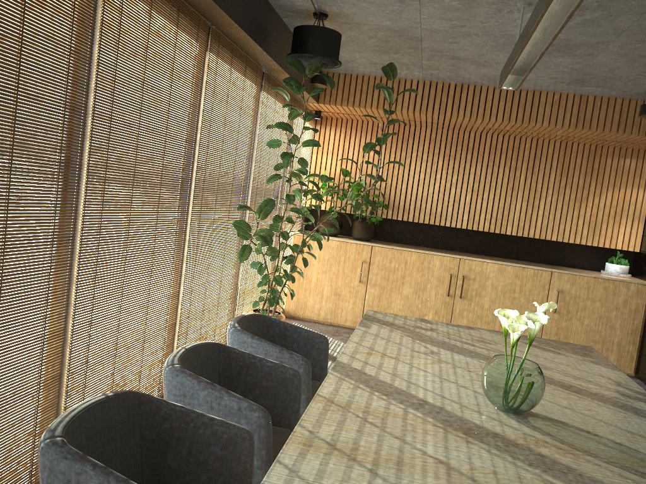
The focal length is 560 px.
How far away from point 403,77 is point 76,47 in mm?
5025

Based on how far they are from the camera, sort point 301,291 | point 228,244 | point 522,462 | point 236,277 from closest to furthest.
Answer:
point 522,462, point 228,244, point 236,277, point 301,291

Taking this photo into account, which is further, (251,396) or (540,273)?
(540,273)

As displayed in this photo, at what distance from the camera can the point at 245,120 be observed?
5546 millimetres

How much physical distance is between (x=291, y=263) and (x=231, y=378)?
3204 millimetres

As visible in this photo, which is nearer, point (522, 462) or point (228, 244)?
point (522, 462)

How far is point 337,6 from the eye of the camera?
4.88m

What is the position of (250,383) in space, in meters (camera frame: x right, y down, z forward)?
(-0.42, 0.81, 3.22)

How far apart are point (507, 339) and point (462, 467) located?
247 cm

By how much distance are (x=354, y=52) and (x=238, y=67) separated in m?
1.71

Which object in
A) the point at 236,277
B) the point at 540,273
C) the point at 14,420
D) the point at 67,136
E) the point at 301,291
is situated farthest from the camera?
the point at 301,291

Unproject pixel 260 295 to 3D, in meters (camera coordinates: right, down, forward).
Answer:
(-0.78, 0.67, 6.98)

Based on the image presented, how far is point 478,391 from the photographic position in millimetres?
2938

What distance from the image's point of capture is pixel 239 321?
374 cm

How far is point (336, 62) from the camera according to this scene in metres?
5.10

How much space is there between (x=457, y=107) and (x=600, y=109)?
1.72 metres

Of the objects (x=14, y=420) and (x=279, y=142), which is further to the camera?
(x=279, y=142)

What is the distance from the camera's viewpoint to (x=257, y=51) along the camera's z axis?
16.8ft

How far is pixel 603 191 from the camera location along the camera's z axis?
26.1 feet

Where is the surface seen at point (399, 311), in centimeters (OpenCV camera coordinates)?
(108, 99, 797)

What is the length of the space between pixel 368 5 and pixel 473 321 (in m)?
4.67

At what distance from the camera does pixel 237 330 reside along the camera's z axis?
3596 mm

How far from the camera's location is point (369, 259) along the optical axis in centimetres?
801
